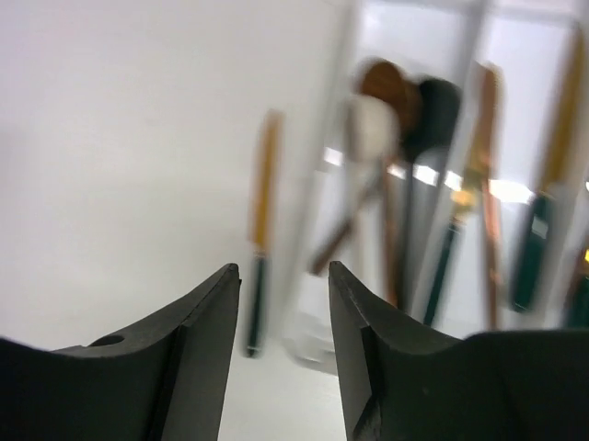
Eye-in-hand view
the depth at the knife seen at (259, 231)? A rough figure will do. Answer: 29 centimeters
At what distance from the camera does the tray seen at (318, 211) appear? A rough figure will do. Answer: 28 centimeters
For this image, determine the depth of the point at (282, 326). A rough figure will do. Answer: 29 centimeters
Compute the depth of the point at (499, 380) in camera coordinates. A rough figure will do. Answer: 3 centimeters
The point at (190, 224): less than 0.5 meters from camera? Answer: Yes
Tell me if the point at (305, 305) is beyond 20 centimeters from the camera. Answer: Yes
